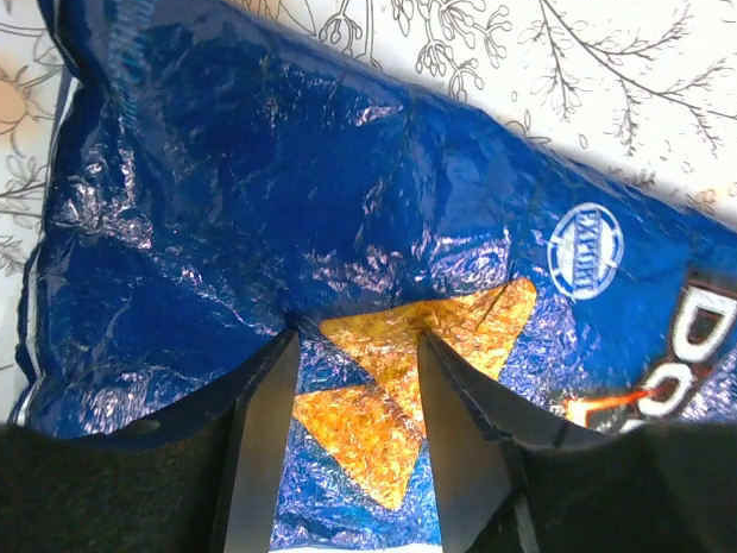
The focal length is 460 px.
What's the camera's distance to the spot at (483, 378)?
103 mm
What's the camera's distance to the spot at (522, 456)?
54 mm
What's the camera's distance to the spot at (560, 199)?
135 mm
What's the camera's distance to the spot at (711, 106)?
165 mm
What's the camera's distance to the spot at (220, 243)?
125 mm
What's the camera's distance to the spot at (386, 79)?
120 mm
